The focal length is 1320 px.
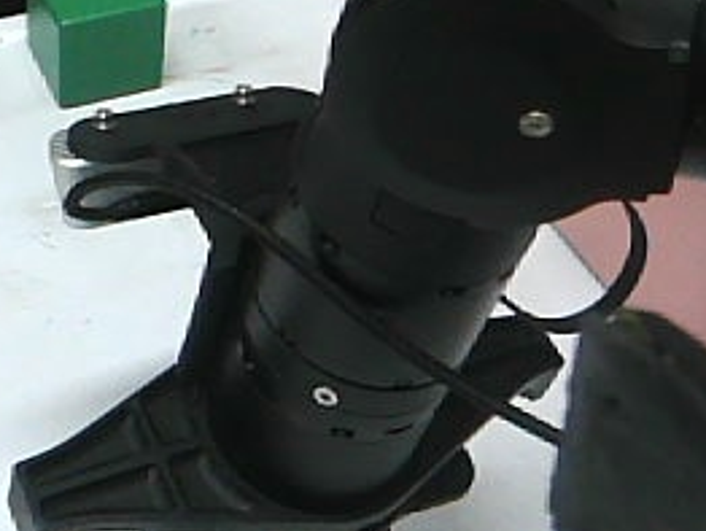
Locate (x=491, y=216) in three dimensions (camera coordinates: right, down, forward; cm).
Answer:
(2.6, -0.9, 25.6)

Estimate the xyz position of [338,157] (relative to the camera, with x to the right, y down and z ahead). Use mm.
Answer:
(-3, -21, 263)

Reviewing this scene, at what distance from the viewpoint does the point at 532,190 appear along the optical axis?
0.246m

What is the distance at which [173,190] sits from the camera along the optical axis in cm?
32.3

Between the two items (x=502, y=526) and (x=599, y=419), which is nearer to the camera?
(x=599, y=419)

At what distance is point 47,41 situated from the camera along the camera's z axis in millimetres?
549

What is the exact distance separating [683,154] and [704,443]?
0.511 feet

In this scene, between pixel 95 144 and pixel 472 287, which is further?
pixel 95 144

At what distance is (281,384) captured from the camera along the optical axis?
31.1cm

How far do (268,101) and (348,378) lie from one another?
0.086 metres

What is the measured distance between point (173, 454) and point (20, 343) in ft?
0.541

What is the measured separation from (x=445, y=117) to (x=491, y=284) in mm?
64

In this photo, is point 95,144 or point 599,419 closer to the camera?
point 599,419

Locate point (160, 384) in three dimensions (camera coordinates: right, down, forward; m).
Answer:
(-0.050, 0.031, 0.346)

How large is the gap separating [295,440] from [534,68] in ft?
0.419

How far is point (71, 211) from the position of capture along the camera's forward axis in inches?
12.83

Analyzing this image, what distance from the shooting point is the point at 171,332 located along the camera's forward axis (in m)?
0.492

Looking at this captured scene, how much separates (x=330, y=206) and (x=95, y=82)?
0.311 metres

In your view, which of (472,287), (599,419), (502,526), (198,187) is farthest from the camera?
(502,526)

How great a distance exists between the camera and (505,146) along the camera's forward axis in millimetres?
240

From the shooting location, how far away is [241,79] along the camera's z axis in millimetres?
590

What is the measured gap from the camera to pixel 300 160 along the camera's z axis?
0.280m

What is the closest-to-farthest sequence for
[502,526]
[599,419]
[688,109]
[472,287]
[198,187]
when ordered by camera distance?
[599,419] → [688,109] → [472,287] → [198,187] → [502,526]
